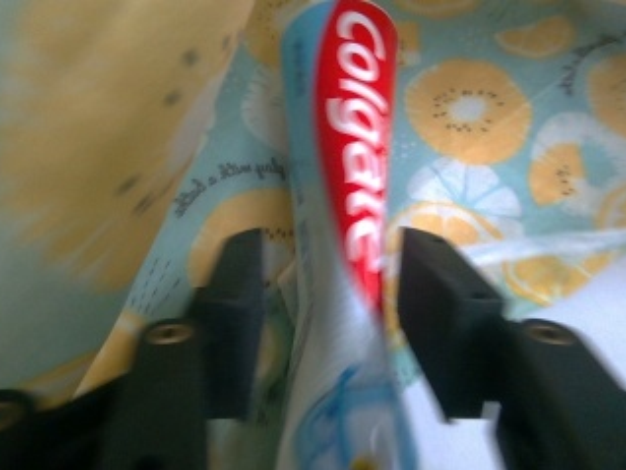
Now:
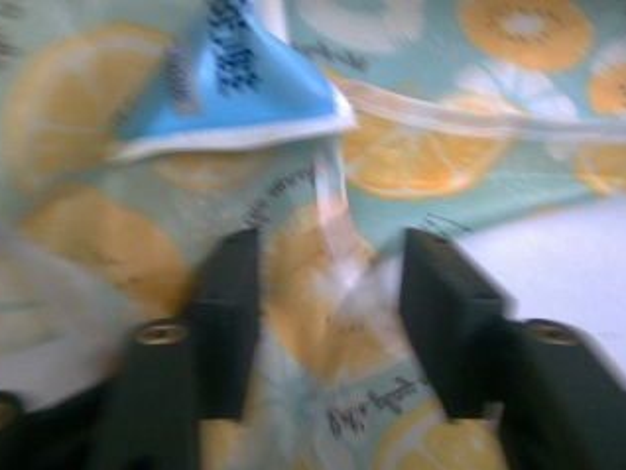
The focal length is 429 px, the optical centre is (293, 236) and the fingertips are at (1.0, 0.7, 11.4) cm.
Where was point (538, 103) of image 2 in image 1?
[486, 202]
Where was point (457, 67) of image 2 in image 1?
[410, 173]
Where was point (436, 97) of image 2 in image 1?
[392, 211]
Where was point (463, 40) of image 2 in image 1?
[414, 137]
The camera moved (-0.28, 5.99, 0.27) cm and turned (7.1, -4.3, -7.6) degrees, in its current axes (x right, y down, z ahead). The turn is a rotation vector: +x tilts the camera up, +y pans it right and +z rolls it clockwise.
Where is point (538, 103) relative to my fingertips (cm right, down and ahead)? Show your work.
Match in image 1: (486, 202)
Lens distortion: small
Corrected for the turn = (486, 202) rotated by (-7.1, 4.3, 7.6) degrees = (526, 284)
Shift in y = 284 − 103 = 181 px
Pixels from centre = 284 − 236 = 48 px
Depth = (focal length × move down − pixels from centre × move ahead) / shift = (429 × 5.99 − 48 × 0.27) / 181 = (2569.71 − 12.96) / 181 = 2556.75 / 181 = 14.1 cm
Right of the camera = (x − centre x) × depth / focal length = (538 − 293) × 14.1 / 429 = 8.1 cm
Down from the camera = (y − centre y) × depth / focal length = (103 − 236) × 14.1 / 429 = -4.4 cm
From the fingertips = (right, down, depth) − fingertips = (8.1, -4.4, 14.1) − (1.0, 0.7, 11.4) = (7.1, -5.1, 2.7) cm
Between the fingers? no
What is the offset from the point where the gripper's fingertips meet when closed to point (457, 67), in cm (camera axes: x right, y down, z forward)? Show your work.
Match in image 1: (410, 173)
Lens distortion: small
Corrected for the turn = (410, 173) rotated by (-7.1, 4.3, 7.6) degrees = (448, 244)
Shift in y = 244 − 67 = 177 px
Pixels from centre = 244 − 236 = 8 px
Depth = (focal length × move down − pixels from centre × move ahead) / shift = (429 × 5.99 − 8 × 0.27) / 177 = (2569.71 − 2.16) / 177 = 2567.55 / 177 = 14.5 cm
Right of the camera = (x − centre x) × depth / focal length = (457 − 293) × 14.5 / 429 = 5.5 cm
Down from the camera = (y − centre y) × depth / focal length = (67 − 236) × 14.5 / 429 = -5.7 cm
From the fingertips = (right, down, depth) − fingertips = (5.5, -5.7, 14.5) − (1.0, 0.7, 11.4) = (4.5, -6.4, 3.1) cm
Between the fingers? no
